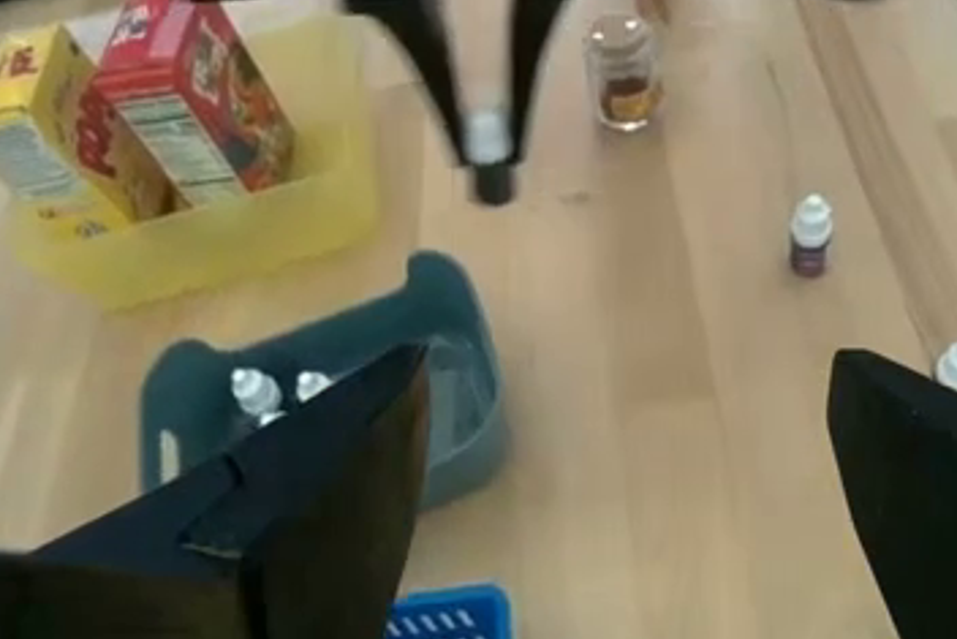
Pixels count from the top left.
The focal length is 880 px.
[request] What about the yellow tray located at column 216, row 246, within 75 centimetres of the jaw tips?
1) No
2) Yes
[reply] 2) Yes
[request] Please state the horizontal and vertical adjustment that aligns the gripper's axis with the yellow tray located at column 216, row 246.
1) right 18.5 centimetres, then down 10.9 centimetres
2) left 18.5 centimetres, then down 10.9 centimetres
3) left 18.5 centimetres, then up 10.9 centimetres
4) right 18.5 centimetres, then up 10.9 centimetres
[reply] 2) left 18.5 centimetres, then down 10.9 centimetres
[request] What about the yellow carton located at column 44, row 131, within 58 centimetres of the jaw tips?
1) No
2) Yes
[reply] 2) Yes
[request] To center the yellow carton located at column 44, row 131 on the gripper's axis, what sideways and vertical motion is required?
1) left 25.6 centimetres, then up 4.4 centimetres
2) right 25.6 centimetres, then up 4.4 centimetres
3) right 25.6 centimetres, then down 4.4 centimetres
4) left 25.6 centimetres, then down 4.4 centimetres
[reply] 4) left 25.6 centimetres, then down 4.4 centimetres
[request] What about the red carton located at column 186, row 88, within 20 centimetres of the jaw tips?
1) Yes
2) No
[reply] 2) No
